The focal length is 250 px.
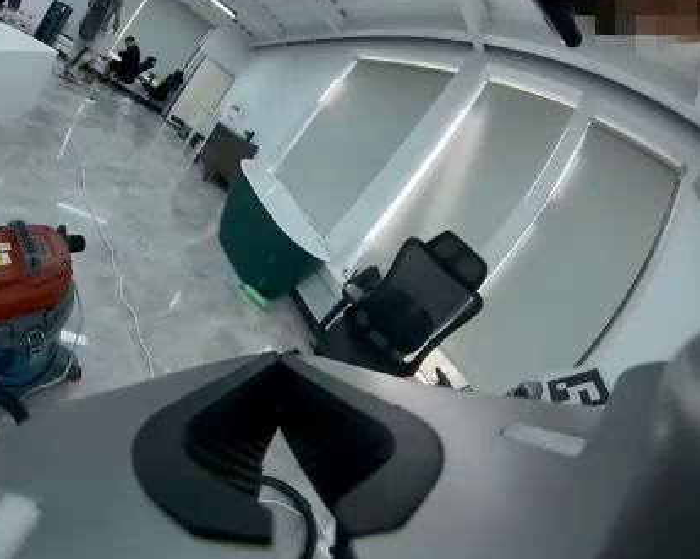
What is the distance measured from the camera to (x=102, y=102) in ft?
6.501

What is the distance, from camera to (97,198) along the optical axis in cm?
102.3

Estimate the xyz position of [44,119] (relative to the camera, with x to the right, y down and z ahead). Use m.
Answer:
(-2.480, -1.283, 0.853)

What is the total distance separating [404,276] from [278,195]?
4.555 ft

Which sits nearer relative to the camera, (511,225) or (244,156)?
(511,225)

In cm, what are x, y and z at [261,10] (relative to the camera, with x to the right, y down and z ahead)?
(-125.6, -487.6, 289.8)

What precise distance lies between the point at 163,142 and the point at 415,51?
3.602 meters

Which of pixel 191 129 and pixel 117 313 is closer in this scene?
pixel 117 313

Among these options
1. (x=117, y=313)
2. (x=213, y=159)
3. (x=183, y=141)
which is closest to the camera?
(x=117, y=313)

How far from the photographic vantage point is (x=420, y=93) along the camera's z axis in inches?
85.14

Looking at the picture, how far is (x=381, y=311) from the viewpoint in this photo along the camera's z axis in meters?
1.453

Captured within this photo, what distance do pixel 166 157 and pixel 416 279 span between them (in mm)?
3182

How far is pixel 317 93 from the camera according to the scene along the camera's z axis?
9.245 ft

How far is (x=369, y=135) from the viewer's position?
238.8cm

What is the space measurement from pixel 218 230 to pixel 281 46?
14.700 feet

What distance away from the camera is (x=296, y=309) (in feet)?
6.993

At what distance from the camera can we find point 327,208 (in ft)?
8.226

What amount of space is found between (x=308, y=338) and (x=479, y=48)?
2858mm

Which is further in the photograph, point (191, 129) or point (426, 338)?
point (191, 129)

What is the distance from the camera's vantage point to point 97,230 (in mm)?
907

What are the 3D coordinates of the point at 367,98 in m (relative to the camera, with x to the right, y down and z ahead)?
(0.306, -1.978, 2.470)

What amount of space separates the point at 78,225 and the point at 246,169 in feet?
4.559

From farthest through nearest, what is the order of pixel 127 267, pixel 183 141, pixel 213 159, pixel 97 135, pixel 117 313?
pixel 183 141, pixel 213 159, pixel 97 135, pixel 127 267, pixel 117 313
